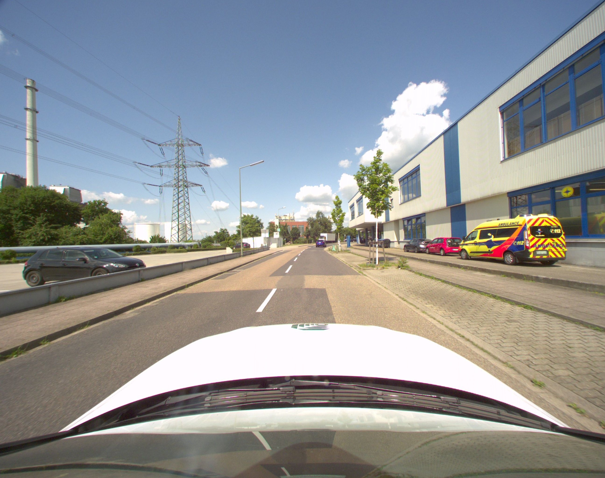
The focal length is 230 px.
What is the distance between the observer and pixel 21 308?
15.9 ft

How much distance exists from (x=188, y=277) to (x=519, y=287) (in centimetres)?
1045

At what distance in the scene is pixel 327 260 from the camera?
1669cm

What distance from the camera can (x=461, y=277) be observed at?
296 inches

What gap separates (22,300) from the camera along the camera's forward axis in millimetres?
5292

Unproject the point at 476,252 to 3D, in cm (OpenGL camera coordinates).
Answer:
(1002, -89, -1333)

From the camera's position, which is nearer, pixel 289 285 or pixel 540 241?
pixel 289 285

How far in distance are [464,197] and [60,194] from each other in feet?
268

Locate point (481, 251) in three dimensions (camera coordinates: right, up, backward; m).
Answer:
(10.06, -0.81, -13.02)

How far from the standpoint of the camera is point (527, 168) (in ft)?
40.6

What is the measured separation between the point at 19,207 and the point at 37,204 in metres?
3.06

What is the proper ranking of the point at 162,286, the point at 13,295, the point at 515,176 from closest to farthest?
1. the point at 13,295
2. the point at 162,286
3. the point at 515,176

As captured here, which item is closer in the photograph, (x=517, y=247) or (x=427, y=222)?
(x=517, y=247)

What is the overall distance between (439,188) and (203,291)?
21836mm

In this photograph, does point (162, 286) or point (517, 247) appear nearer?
point (162, 286)

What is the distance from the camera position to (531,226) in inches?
414

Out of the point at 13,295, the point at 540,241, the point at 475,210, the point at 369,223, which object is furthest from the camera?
the point at 369,223

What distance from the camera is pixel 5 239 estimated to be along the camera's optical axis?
60279 millimetres

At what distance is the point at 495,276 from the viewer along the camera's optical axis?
740 cm

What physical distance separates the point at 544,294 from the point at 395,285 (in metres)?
3.28

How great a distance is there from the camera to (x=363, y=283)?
7.56 m

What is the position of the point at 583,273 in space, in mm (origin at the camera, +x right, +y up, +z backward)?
(10249, -1314, -8395)

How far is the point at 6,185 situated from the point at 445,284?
88.6 m
